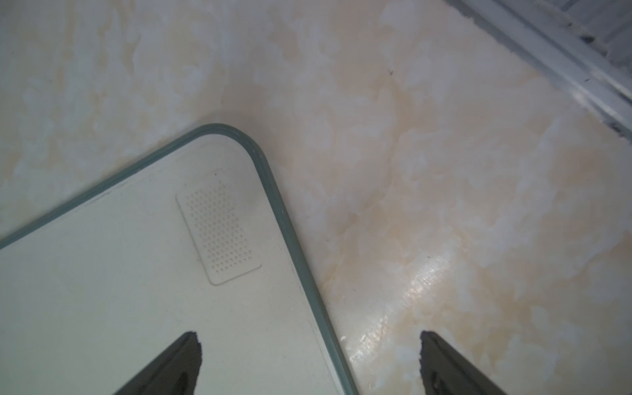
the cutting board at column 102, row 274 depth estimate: 18 cm
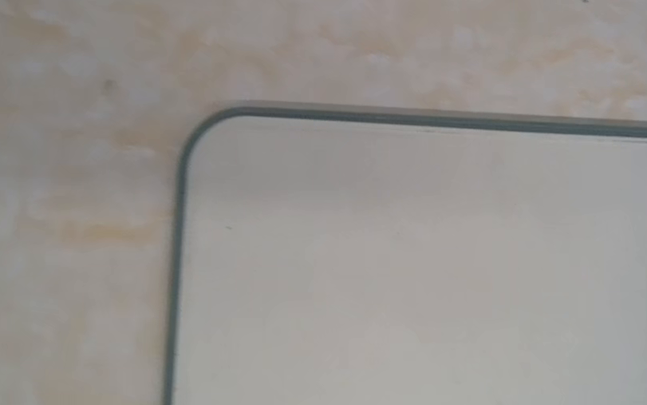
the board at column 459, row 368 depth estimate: 29 cm
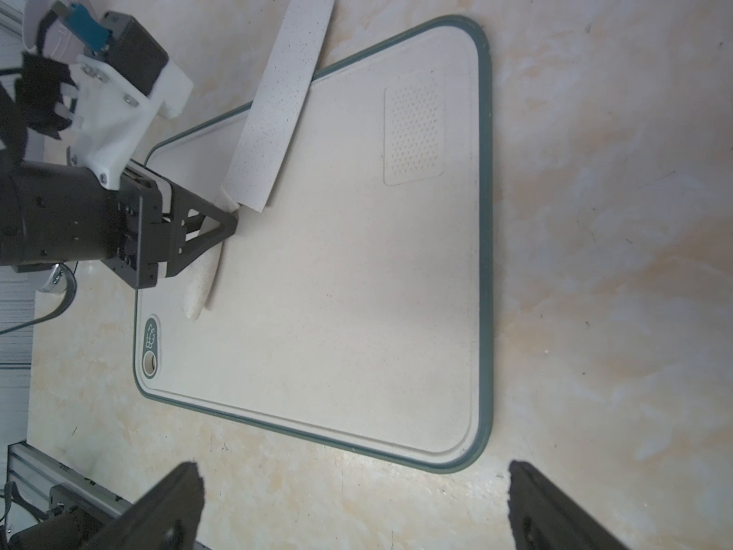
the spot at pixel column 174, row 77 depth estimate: 21 cm
